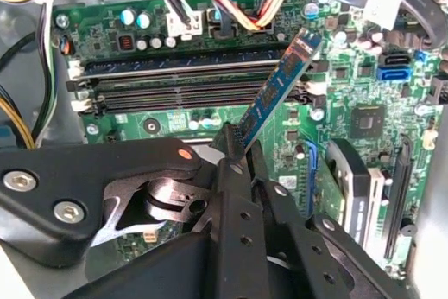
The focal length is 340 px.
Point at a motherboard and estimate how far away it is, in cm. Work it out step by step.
Location: (359, 119)
Edge pixels: (55, 24), (435, 144)
Size in pixels = √((435 − 55)² + (144 − 24)²) = 398 px
Actual size ≈ 25.9 cm
Distance from the camera = focal length × actual size ÷ size in pixels = 340 × 25.9 ÷ 398 = 22.1 cm
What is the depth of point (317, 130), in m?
0.235
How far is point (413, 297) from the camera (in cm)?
28.6
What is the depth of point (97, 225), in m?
0.075
